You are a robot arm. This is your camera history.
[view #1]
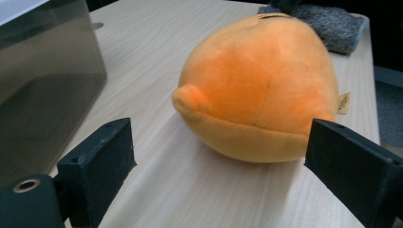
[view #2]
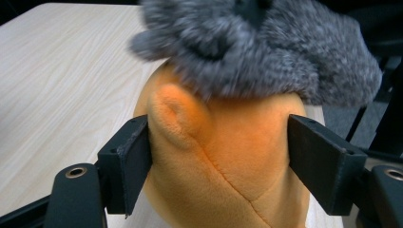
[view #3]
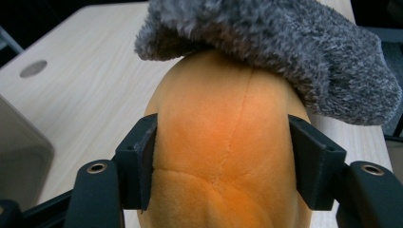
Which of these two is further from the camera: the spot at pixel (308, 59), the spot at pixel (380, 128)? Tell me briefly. The spot at pixel (380, 128) sits farther back.
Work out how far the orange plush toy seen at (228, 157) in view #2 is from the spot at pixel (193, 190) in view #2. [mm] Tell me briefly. Roughly 20 millimetres.
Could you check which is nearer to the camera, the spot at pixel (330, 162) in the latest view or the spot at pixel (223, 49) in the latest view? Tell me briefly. I'd say the spot at pixel (330, 162) in the latest view.
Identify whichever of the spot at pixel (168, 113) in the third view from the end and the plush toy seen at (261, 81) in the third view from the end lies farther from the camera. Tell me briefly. That would be the spot at pixel (168, 113) in the third view from the end.
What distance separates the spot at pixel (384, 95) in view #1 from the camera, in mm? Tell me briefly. About 1195 millimetres.
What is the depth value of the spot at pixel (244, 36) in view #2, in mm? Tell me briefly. Its depth is about 78 millimetres.
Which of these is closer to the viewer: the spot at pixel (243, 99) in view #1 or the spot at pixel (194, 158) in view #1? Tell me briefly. the spot at pixel (243, 99) in view #1
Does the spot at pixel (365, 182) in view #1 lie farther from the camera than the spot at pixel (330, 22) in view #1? No.
